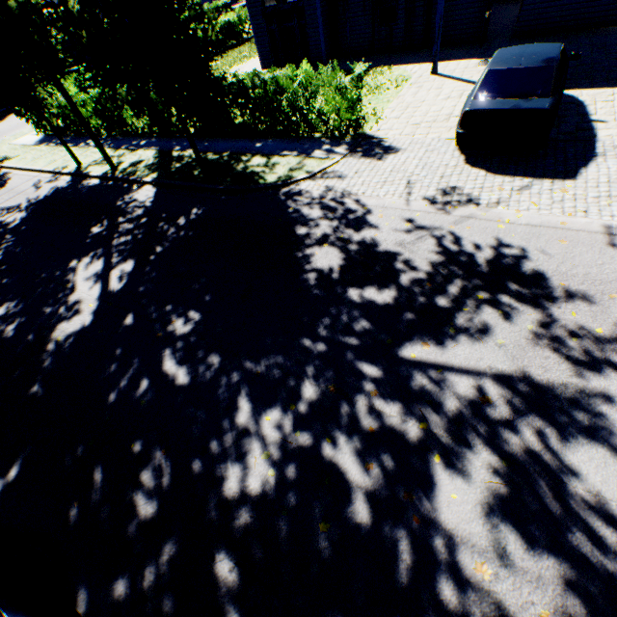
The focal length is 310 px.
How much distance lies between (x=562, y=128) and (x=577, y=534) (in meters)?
9.05

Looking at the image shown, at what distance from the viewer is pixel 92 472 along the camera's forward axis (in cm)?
416

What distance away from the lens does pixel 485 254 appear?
17.7ft

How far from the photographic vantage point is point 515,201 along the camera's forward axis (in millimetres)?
6133

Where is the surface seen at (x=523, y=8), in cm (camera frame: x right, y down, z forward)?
(882, -1229, 1262)

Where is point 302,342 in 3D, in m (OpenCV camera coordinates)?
(-0.10, 0.54, 4.90)

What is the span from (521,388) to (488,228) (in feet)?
10.8

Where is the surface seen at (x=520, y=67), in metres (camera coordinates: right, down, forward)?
(4.55, -5.19, 6.63)

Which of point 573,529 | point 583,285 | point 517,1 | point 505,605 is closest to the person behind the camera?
point 505,605

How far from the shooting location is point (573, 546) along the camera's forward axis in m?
2.86

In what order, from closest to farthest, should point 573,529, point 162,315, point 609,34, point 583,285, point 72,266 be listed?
point 573,529
point 583,285
point 162,315
point 72,266
point 609,34

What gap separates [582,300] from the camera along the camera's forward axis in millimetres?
4477

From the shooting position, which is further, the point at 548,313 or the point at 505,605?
the point at 548,313

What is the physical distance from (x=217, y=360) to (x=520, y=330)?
4536mm

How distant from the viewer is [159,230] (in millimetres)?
8094

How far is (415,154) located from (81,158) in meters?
13.6

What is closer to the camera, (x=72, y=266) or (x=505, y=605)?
(x=505, y=605)

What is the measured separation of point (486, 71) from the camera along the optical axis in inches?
275

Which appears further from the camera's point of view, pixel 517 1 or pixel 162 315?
pixel 517 1

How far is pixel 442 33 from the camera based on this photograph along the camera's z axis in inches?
562

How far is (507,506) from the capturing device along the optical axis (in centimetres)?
313

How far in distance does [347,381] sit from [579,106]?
1016 centimetres

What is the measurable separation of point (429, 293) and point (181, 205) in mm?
7259
